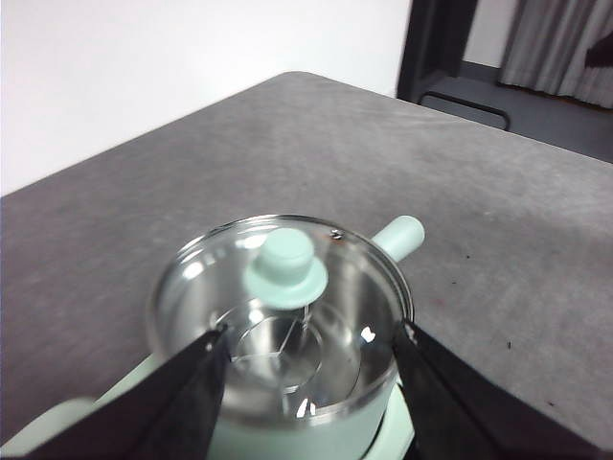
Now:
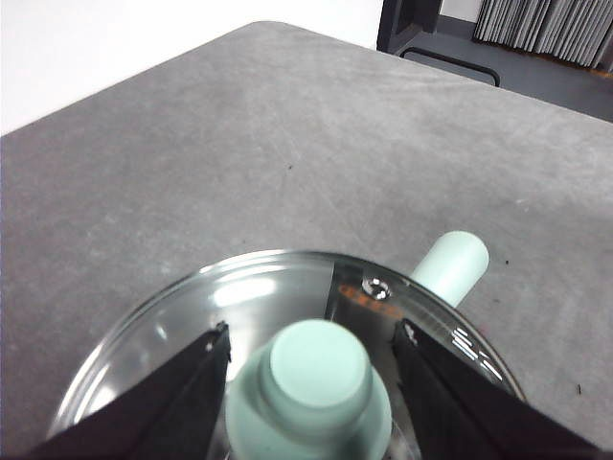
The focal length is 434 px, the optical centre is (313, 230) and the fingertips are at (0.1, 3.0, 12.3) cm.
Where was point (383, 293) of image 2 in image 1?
[338, 236]
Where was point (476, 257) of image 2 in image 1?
[415, 233]
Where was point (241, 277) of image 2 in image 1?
[259, 230]
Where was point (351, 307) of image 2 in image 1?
[322, 246]
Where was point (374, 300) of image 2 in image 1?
[333, 239]
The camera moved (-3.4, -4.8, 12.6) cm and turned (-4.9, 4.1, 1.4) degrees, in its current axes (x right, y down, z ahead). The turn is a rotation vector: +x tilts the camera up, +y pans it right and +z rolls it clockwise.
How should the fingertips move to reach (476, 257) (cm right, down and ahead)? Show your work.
Same point in image 1: (415, 233)
Lens distortion: small
Without the rotation = (415, 233) rotated by (4.9, -4.1, -1.4) degrees = (383, 194)
Shift in x = 383 - 476 = -93 px
Pixels from centre = 383 - 313 = 70 px
Depth = (focal length × move right - pixels from centre × move ahead) / shift = (434 × (-3.4) - 70 × 12.6) / (-93) = (-1475.6 - 882) / (-93) = -2357.6 / (-93) = 25.4 cm
Right of the camera = (x - centre x) × depth / focal length = (476 - 313) × 25.4 / 434 = 9.5 cm
Down from the camera = (y - centre y) × depth / focal length = (257 - 230) × 25.4 / 434 = 1.6 cm
From the fingertips = (right, down, depth) - fingertips = (9.5, 1.6, 25.4) - (0.1, 3.0, 12.3) = (9.4, -1.4, 13.1) cm
Is that point where the fingertips would close? no
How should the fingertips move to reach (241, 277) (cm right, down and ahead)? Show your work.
Same point in image 1: (259, 230)
Lens distortion: small
Without the rotation = (259, 230) rotated by (4.9, -4.1, -1.4) degrees = (226, 194)
Shift in y = 194 - 277 = -83 px
Pixels from centre = 194 - 230 = -36 px
Depth = (focal length × move down - pixels from centre × move ahead) / shift = (434 × (-4.8) - (-36) × 12.6) / (-83) = (-2083.2 - (-453.6)) / (-83) = -1629.6 / (-83) = 19.6 cm
Right of the camera = (x - centre x) × depth / focal length = (241 - 313) × 19.6 / 434 = -3.3 cm
Down from the camera = (y - centre y) × depth / focal length = (277 - 230) × 19.6 / 434 = 2.1 cm
From the fingertips = (right, down, depth) - fingertips = (-3.3, 2.1, 19.6) - (0.1, 3.0, 12.3) = (-3.4, -0.9, 7.3) cm
Is that point where the fingertips would close? no
